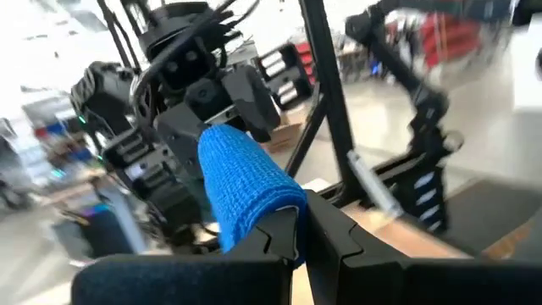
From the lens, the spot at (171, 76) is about 23.0 cm away.
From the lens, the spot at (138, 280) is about 3.4 cm away.
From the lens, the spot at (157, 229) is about 47.3 cm away.
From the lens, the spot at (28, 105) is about 346.2 cm away.
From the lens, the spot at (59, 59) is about 347.8 cm away.
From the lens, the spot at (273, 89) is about 24.3 cm away.
